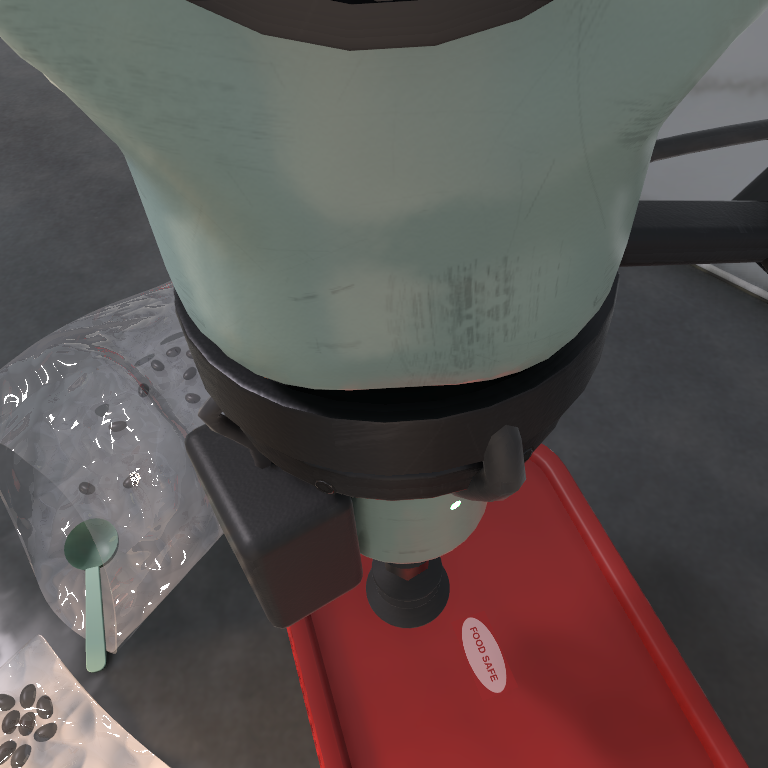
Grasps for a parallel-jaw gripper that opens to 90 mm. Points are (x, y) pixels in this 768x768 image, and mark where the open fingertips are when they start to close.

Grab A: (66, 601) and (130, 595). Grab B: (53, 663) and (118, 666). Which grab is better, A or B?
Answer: A

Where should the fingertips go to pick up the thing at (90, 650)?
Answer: [[68, 611], [131, 605]]

